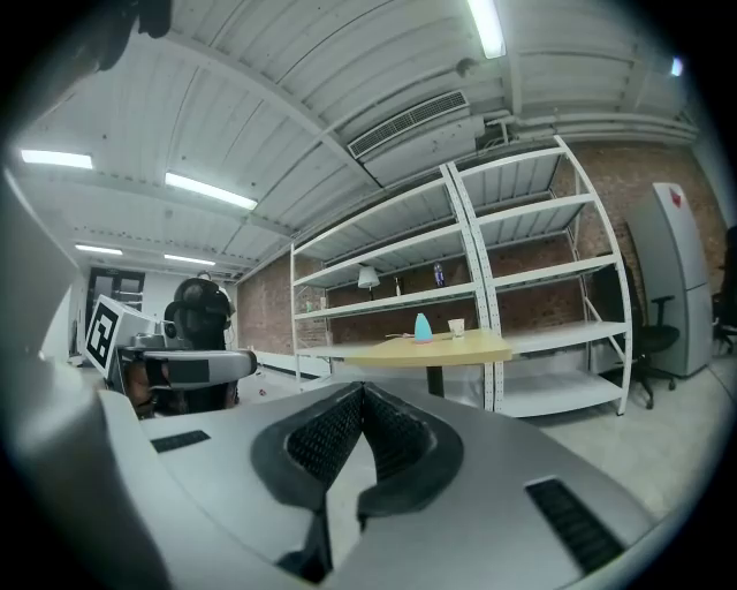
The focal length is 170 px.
distance camera the spot at x=276, y=330
(Unit: cm) Reply in plain English.

Estimated at 345 cm.

closer one? the spot at x=233, y=214 / the spot at x=434, y=363
Reply in plain English.

The spot at x=434, y=363 is nearer the lens.

From where this photo was taken, how far away is the teal container at x=422, y=330, in cm? Reply in plain English.

Its depth is about 78 cm.

Is the spot at x=377, y=166 or the spot at x=487, y=233 the nearer one? Reply in plain English.

The spot at x=487, y=233 is closer to the camera.

